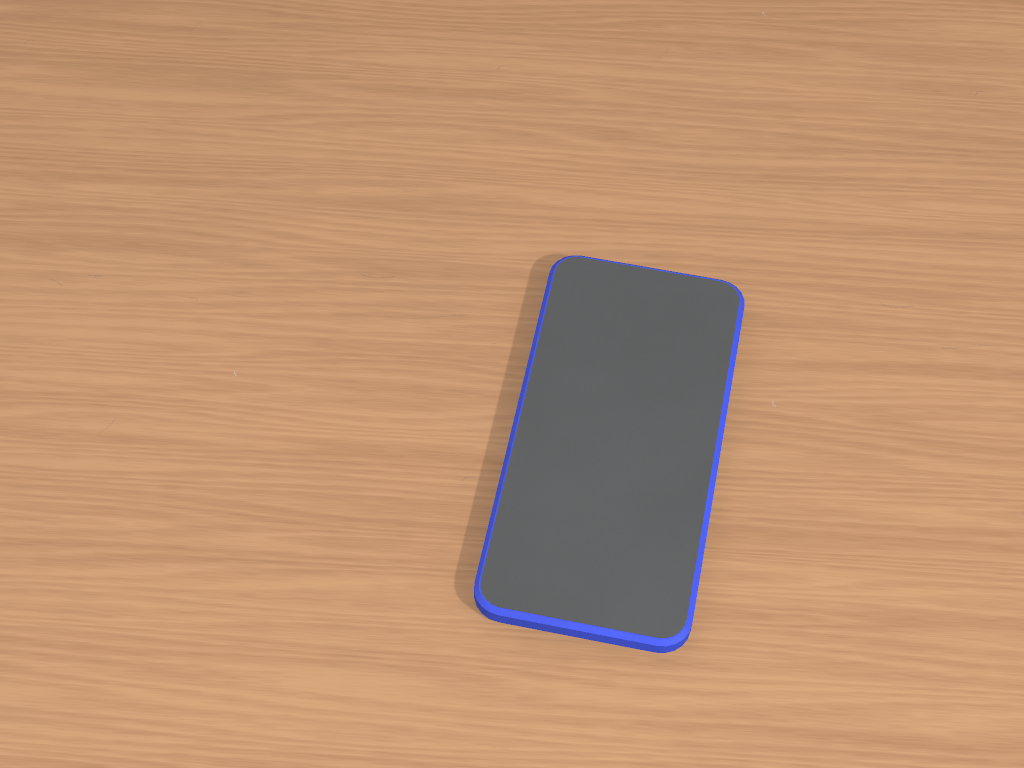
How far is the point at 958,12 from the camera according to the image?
704 millimetres

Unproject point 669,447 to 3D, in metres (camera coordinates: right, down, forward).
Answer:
(0.052, 0.021, 0.582)

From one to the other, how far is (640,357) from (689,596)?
0.296 feet

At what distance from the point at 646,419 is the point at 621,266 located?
2.50 inches

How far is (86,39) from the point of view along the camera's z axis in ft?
2.260

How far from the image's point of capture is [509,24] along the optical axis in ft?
2.285

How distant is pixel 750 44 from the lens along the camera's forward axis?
0.693 metres

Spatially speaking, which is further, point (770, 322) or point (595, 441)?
point (770, 322)

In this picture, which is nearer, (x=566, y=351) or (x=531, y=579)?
(x=531, y=579)

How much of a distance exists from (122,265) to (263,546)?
12.6 cm

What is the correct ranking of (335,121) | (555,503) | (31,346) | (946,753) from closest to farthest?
(946,753) → (555,503) → (31,346) → (335,121)

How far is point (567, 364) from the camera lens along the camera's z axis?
599mm

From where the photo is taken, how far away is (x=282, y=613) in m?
0.556

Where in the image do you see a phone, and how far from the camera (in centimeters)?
(613, 456), 58.0 centimeters

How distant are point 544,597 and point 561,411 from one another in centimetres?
6.9

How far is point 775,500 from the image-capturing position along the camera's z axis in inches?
22.88

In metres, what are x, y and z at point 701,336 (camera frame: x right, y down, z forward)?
(0.065, -0.016, 0.606)

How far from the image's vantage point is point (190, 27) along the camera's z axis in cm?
69.3
